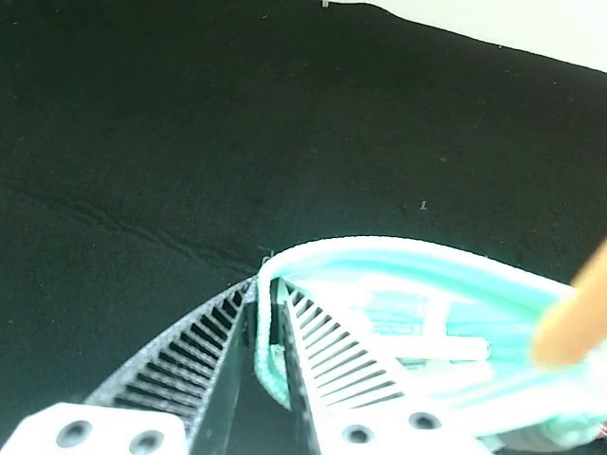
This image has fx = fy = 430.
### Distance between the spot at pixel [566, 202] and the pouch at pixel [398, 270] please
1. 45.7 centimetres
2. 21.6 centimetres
2. 21.6 centimetres

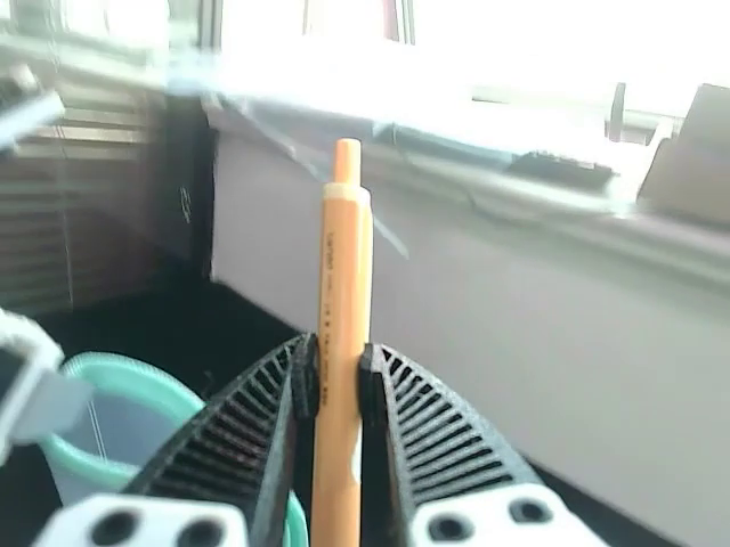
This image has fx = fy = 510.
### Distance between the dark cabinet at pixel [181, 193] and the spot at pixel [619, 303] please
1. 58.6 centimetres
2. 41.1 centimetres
1. 58.6 centimetres

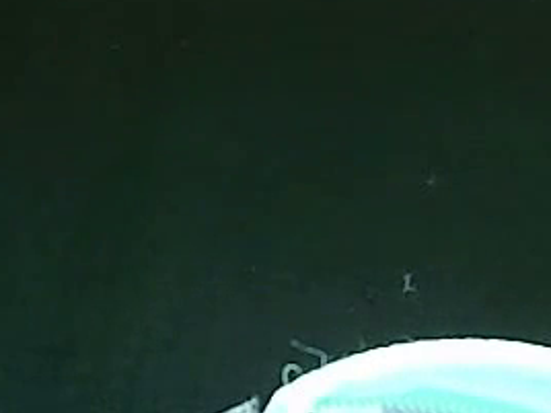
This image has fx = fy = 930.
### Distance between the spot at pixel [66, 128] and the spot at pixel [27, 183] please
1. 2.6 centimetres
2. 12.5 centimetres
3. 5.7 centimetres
1. 2.6 centimetres

